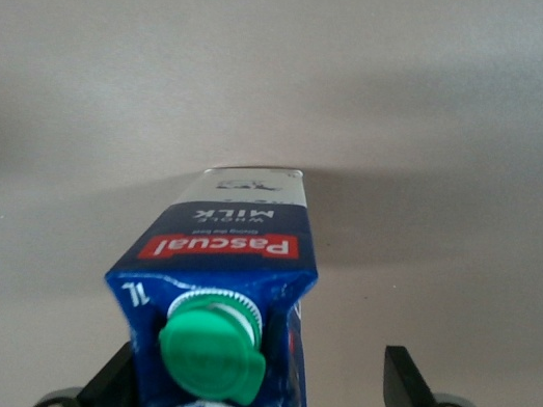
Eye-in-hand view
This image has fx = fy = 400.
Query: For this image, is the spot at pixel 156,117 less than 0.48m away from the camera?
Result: yep
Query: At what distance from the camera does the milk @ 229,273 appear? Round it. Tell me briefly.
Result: 0.14m, roughly.
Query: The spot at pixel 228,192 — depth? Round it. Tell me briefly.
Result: Approximately 0.23m.
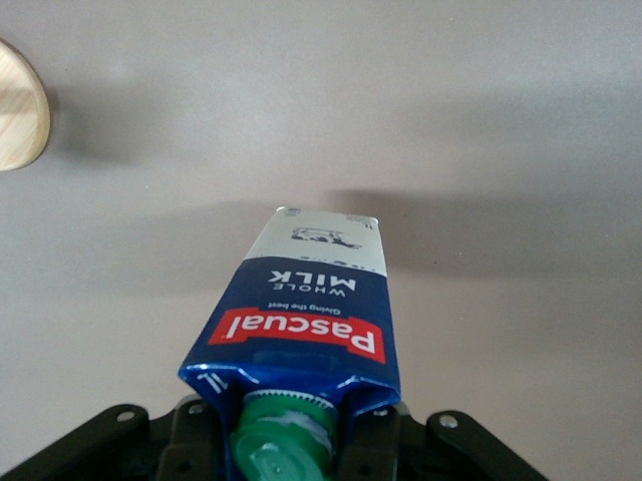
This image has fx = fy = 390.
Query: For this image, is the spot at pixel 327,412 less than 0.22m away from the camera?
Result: yep
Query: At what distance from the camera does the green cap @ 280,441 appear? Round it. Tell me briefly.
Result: 0.10m, roughly.
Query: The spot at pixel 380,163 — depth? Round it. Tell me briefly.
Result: Approximately 0.37m.
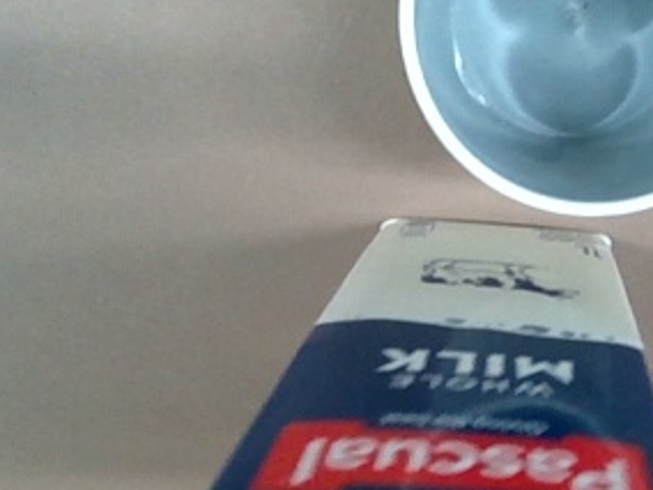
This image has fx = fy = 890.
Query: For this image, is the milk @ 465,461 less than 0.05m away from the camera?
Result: nope
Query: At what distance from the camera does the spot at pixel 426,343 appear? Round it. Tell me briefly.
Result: 0.17m, roughly.
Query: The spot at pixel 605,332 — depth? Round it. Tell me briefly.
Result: Approximately 0.18m.
